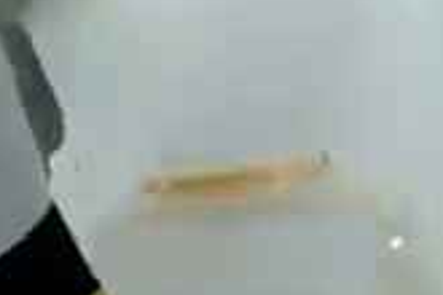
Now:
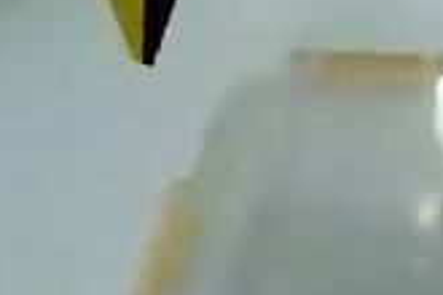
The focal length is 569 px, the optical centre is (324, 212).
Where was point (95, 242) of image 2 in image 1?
out of view
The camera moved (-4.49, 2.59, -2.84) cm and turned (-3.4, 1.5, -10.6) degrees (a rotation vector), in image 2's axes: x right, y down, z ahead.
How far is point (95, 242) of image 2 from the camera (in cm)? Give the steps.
Same point in image 1: out of view, so can't triangulate
Depth ≈ 26.5 cm
